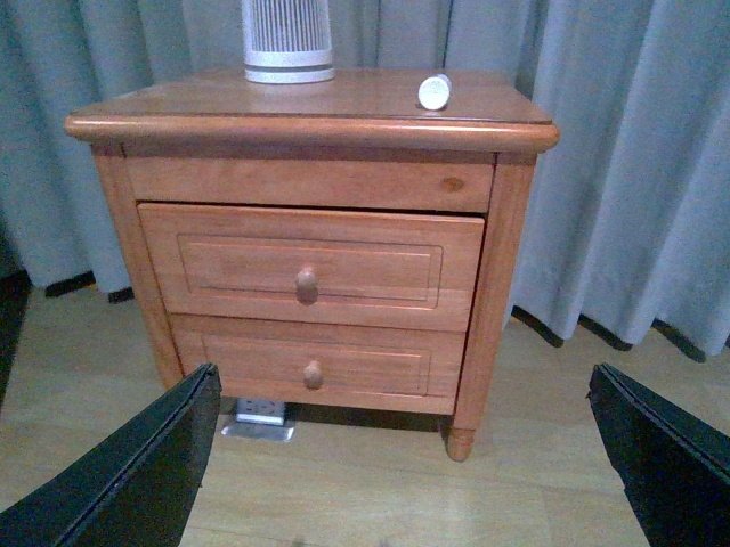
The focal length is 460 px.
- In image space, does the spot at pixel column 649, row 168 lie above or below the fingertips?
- The spot at pixel column 649, row 168 appears above the fingertips in the frame.
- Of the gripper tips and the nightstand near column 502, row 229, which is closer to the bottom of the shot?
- The gripper tips are closer to the bottom edge than the nightstand near column 502, row 229.
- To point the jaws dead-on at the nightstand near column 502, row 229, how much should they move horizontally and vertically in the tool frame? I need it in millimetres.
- Go 132 millimetres right and 121 millimetres down.
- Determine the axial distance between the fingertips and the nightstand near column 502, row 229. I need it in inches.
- Estimated 14.0 inches.
